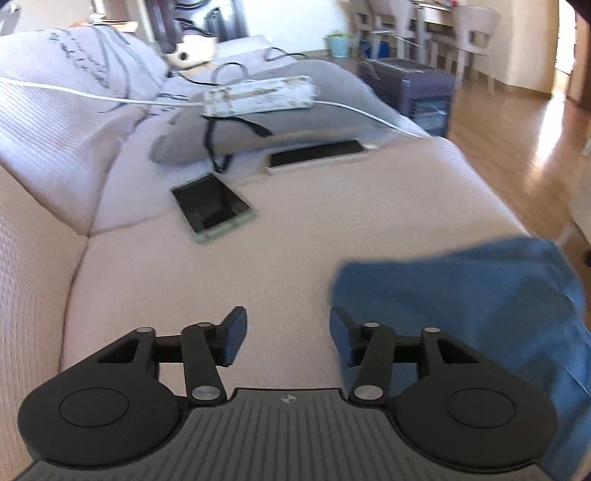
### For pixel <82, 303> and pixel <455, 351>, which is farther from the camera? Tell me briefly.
Pixel <82, 303>, by depth.

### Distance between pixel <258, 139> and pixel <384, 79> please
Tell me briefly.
Roughly 544 millimetres.

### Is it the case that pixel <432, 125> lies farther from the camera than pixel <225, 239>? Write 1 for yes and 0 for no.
1

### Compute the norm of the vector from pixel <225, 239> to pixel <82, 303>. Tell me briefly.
Approximately 196 millimetres.

